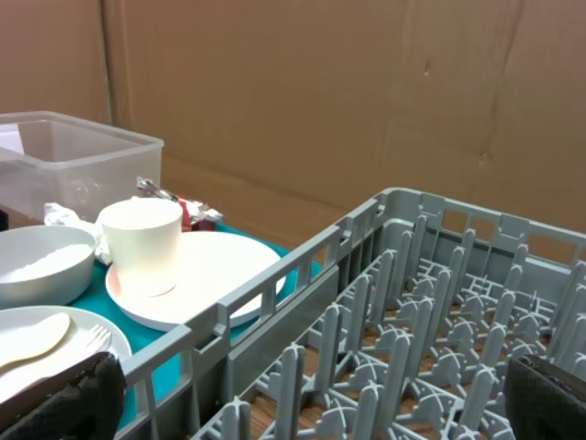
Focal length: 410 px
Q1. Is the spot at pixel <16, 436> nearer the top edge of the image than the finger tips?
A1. no

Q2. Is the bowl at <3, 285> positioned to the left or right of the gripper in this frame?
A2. left

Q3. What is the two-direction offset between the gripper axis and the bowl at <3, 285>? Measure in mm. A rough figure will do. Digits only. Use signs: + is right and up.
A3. -267, -120

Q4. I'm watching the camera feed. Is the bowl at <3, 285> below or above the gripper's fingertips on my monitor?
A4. above

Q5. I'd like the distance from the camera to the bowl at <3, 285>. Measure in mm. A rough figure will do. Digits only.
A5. 346

